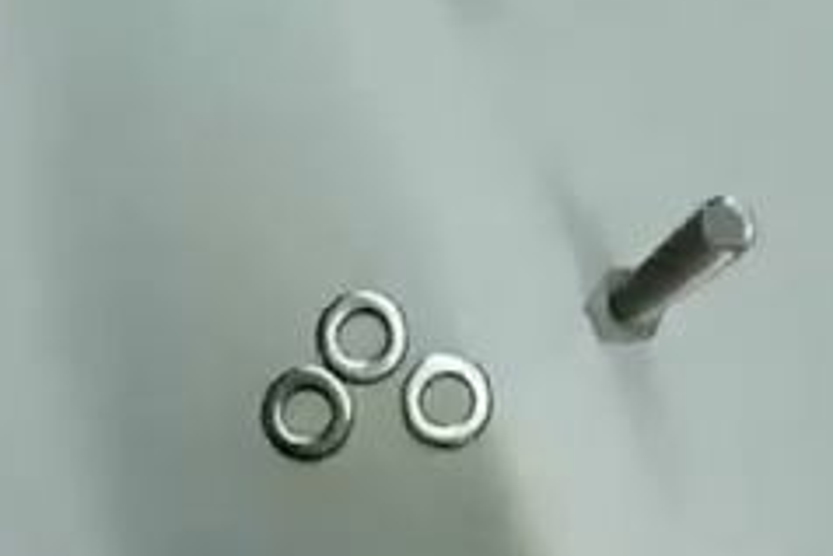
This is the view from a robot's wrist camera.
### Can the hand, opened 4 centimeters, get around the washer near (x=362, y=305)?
yes

